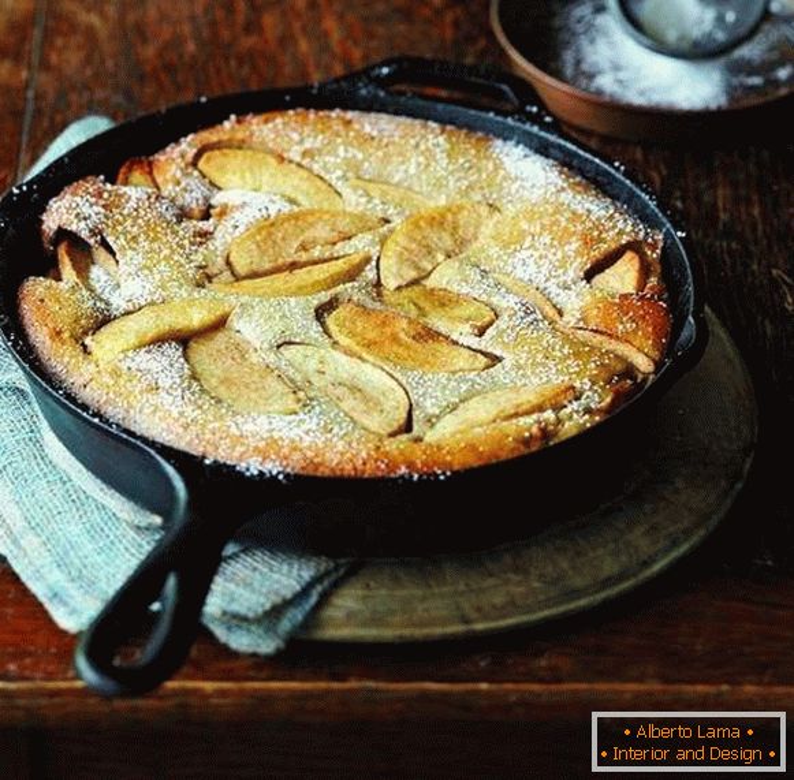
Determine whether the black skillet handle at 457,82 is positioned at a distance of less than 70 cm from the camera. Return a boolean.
False
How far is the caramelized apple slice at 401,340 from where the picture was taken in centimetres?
Approximately 84.2 cm.
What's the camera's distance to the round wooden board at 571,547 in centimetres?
Around 82.3 cm.
